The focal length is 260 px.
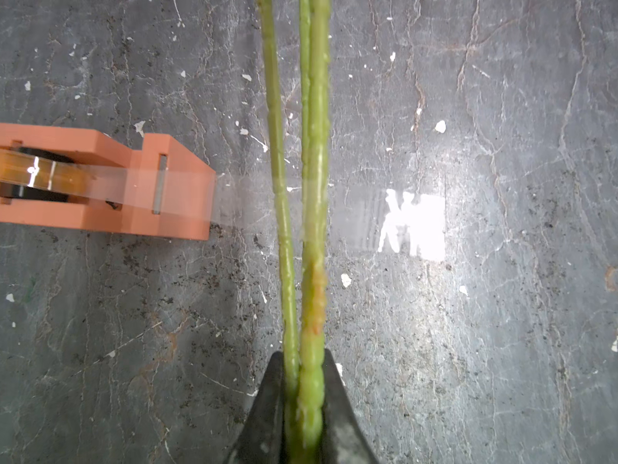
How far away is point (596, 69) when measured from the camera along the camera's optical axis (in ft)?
0.564

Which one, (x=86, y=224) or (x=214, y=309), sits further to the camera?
(x=214, y=309)

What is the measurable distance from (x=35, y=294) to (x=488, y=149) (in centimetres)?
30.7

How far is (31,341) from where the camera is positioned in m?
0.164

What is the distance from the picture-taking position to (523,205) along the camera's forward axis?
0.166m

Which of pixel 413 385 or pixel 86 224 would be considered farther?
pixel 413 385

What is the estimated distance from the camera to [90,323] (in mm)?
164

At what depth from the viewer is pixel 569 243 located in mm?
165

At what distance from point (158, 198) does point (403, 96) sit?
6.26 inches

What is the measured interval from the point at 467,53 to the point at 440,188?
0.292ft

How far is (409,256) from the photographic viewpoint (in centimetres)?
16.5

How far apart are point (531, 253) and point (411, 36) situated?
0.153m

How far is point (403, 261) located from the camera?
0.540 ft

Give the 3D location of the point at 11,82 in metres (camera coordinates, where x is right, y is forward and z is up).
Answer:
(-0.215, 0.176, 0.100)

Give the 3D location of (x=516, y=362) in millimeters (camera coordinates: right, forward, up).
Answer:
(123, 160, -72)

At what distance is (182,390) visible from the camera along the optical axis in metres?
0.161

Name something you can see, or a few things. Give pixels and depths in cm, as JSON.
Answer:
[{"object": "orange tape dispenser", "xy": [72, 181], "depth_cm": 12.0}]
